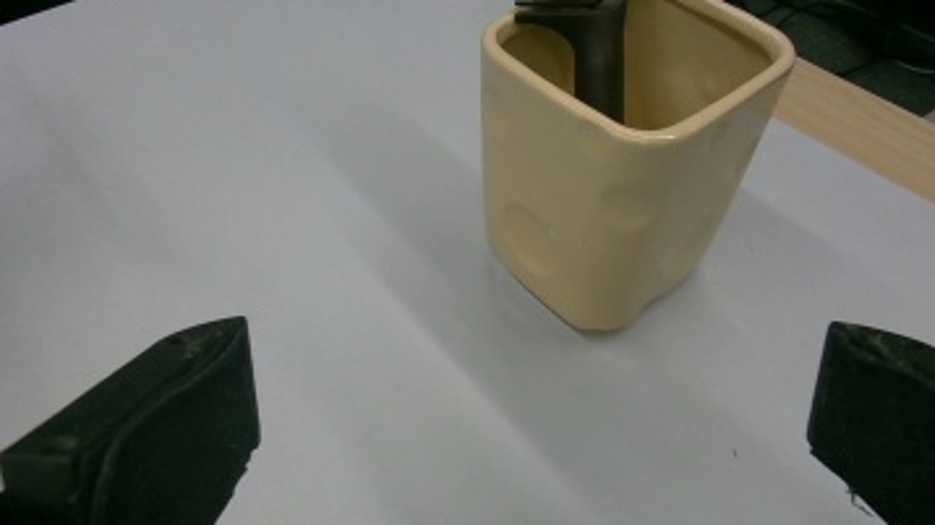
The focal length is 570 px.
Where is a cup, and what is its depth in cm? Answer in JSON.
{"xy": [607, 191], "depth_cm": 17.2}
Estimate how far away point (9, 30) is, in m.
0.394
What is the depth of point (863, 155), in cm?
33.8
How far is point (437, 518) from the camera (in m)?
0.207
